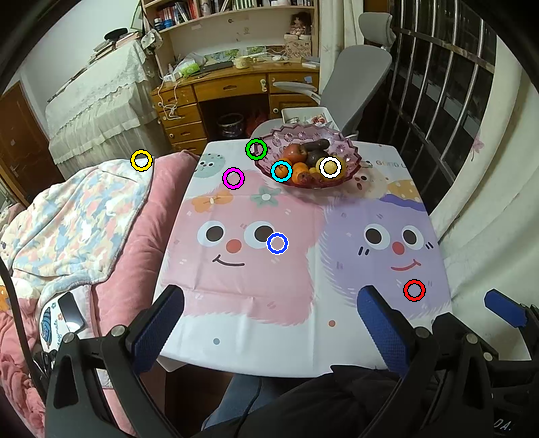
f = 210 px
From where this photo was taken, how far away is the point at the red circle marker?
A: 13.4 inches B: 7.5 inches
A
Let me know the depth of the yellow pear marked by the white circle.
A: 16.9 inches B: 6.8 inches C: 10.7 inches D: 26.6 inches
A
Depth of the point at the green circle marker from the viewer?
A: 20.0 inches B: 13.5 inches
A
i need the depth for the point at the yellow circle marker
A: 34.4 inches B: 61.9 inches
A
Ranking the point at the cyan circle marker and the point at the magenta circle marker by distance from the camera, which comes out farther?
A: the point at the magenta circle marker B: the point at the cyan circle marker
A
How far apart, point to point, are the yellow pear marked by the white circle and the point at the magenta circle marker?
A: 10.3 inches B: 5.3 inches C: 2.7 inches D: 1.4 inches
A
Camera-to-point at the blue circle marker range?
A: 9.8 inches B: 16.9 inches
B
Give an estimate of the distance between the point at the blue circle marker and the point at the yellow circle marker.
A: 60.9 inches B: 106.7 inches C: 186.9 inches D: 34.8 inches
D
